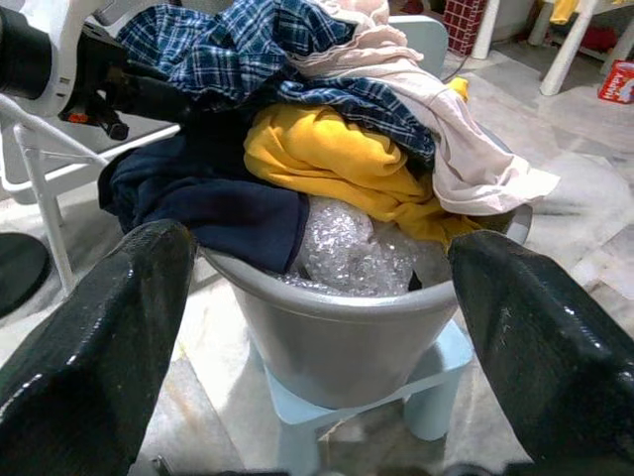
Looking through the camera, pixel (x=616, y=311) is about ninety-seven centimetres away.
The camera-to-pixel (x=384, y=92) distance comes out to thirty-two centimetres.
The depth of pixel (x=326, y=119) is thirty-two centimetres.
